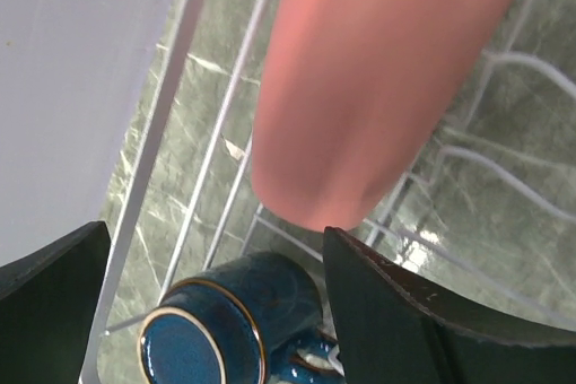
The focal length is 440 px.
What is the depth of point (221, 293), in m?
0.191
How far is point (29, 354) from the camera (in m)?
0.094
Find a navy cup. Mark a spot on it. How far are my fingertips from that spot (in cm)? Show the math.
Where the fingertips would meet: at (214, 237), depth: about 14.9 cm
Navy cup: at (229, 331), depth: about 17.8 cm
Ahead = object depth - fingertip depth = 17.8 - 14.9 = 2.9 cm
Right of the fingertips: about 0.5 cm
Down from the fingertips: about 4.1 cm
Distance = sqrt(ahead^2 + right^2 + down^2) = sqrt(2.9^2 + 0.5^2 + 4.1^2) = 5.0 cm
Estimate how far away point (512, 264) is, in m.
0.210
